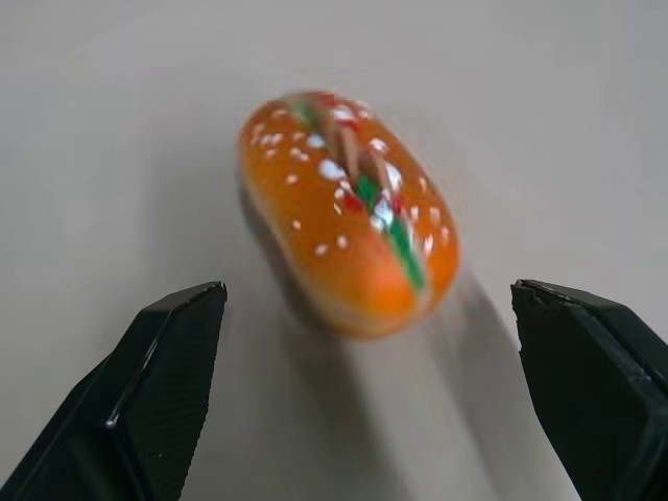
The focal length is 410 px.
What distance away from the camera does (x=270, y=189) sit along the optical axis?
106mm

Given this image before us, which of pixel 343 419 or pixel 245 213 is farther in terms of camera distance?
pixel 245 213

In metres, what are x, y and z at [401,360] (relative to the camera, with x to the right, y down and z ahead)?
(0.020, 0.030, 0.111)

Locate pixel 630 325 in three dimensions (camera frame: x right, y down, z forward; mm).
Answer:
(49, 12, 66)

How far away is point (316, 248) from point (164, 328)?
1.53 inches

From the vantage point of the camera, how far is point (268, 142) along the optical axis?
109mm

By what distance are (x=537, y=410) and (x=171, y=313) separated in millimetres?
76

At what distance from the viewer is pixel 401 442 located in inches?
4.04

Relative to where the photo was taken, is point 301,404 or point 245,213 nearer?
point 301,404

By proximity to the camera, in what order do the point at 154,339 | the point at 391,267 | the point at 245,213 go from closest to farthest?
the point at 154,339, the point at 391,267, the point at 245,213

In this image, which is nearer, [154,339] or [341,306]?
[154,339]

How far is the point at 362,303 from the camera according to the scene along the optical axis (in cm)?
9.4

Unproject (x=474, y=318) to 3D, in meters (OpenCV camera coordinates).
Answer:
(0.040, 0.019, 0.112)

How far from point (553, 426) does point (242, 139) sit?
10.2 centimetres

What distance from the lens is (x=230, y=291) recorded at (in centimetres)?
12.3

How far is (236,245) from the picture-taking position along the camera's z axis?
132 mm

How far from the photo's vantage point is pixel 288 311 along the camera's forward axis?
0.391 feet

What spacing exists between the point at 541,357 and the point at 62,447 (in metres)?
0.09

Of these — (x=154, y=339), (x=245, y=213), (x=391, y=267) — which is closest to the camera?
(x=154, y=339)

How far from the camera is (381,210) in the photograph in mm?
94

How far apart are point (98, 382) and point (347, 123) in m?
0.08

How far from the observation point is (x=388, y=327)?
0.10 meters
